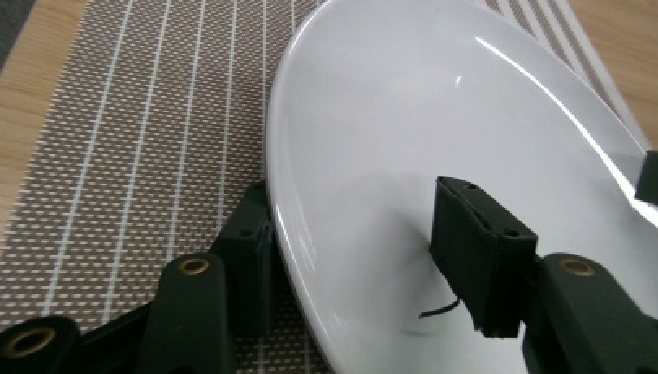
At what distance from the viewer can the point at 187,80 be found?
12.6 cm

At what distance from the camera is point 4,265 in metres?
0.09

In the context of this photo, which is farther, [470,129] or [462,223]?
[470,129]

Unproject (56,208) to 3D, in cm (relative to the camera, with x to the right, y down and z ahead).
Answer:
(-7.3, 0.6, 9.4)

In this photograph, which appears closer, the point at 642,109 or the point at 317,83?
the point at 317,83

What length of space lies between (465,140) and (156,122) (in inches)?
4.76

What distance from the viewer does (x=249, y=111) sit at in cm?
12.8

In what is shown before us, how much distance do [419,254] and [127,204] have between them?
0.09 m

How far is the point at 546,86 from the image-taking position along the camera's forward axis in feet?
0.60

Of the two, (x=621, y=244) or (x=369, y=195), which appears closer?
(x=369, y=195)

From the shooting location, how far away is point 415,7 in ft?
0.52

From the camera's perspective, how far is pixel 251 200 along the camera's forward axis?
0.275ft

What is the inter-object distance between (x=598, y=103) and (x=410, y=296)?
0.16 metres

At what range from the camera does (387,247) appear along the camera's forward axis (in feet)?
0.32

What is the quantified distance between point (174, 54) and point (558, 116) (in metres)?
0.18

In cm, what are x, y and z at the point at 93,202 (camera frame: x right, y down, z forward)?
(-6.6, 0.4, 9.8)

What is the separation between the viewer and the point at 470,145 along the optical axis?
152 mm
